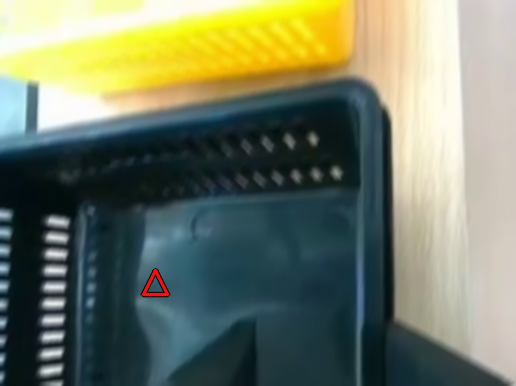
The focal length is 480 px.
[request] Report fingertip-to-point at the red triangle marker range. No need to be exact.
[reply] 11cm
